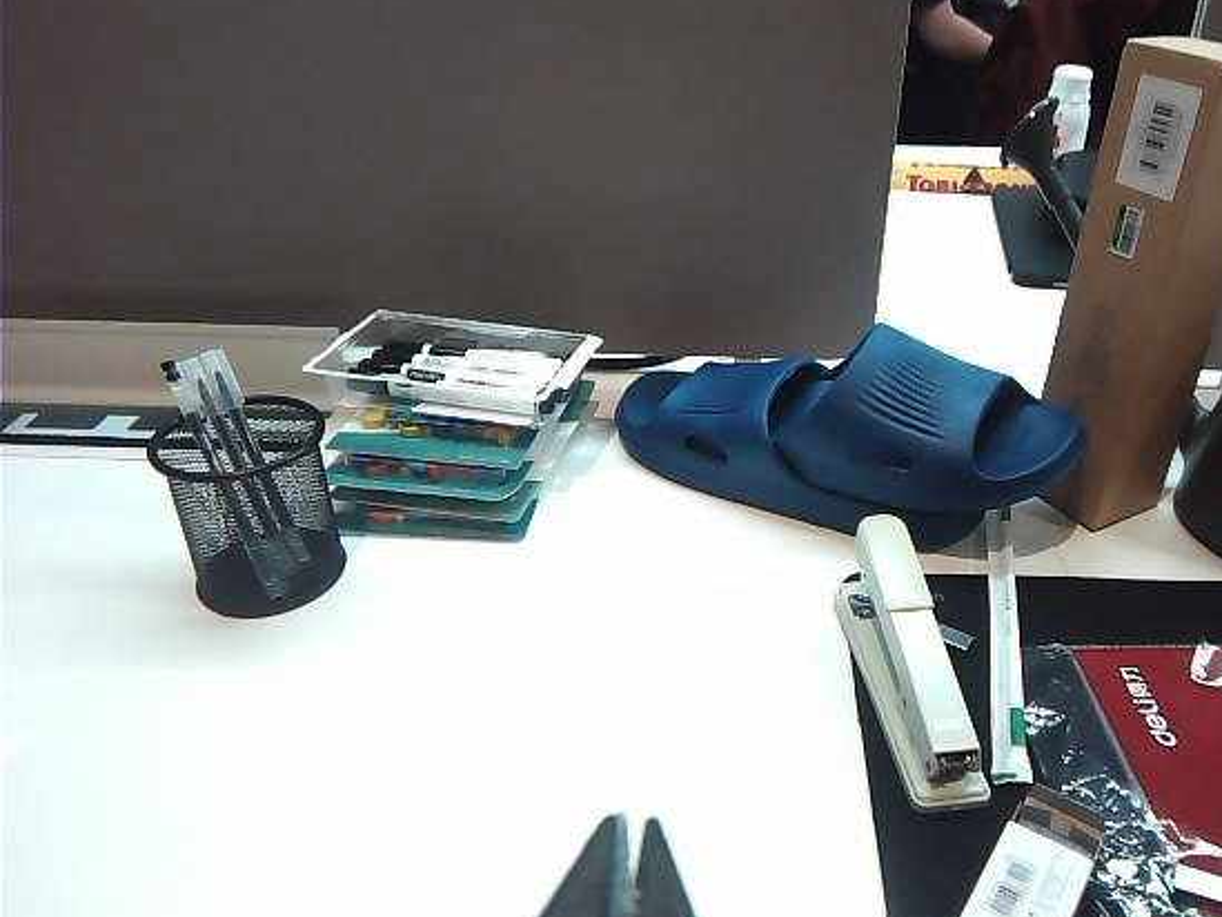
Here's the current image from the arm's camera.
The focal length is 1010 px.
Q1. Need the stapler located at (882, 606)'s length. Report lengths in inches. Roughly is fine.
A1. I'd say 6 in.

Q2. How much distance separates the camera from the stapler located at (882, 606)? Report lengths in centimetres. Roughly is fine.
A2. Somewhere near 52 cm.

